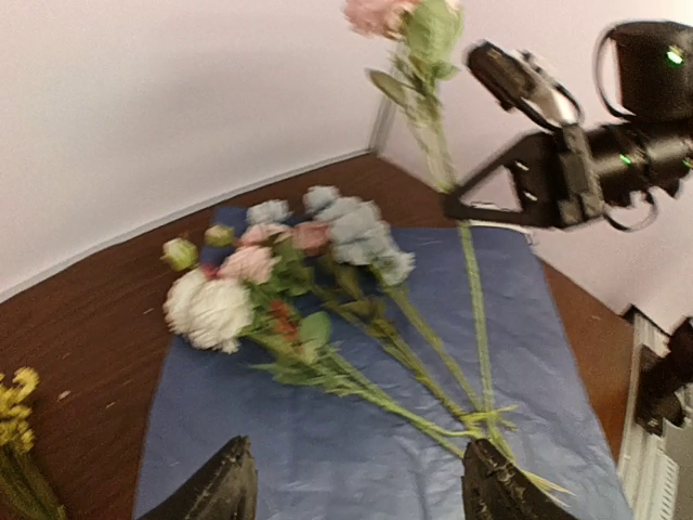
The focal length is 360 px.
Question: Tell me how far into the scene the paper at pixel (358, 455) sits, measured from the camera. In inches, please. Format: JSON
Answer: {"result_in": 12.2}

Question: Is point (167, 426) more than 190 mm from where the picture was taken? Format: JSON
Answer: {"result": true}

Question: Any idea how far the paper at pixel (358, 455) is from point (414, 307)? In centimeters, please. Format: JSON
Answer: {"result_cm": 22.0}

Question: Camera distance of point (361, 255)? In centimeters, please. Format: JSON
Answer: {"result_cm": 45.2}

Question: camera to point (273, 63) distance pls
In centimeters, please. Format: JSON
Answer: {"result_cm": 50.6}

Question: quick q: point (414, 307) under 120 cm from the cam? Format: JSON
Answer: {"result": true}

